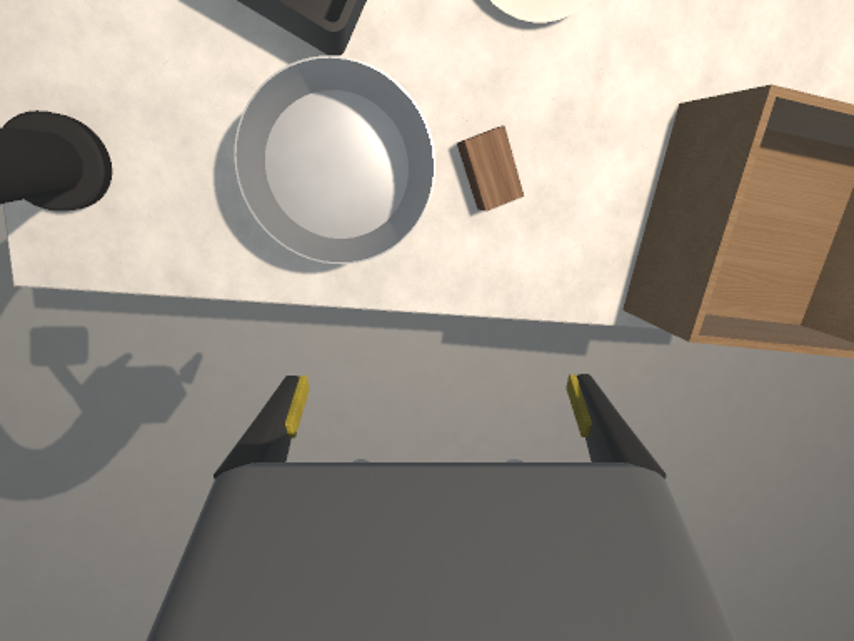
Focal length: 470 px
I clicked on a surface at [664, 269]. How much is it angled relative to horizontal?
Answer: 90°.
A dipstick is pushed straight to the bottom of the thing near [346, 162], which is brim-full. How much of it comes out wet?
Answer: 9 centimeters.
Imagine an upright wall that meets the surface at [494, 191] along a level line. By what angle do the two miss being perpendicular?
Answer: 0°.
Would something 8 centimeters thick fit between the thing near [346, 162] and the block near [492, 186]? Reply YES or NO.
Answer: NO.
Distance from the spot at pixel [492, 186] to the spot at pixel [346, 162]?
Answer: 16 centimeters.
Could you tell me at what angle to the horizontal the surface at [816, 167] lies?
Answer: 0°.
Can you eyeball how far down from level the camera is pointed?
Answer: 70°.
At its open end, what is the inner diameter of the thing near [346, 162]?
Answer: 17 centimeters.
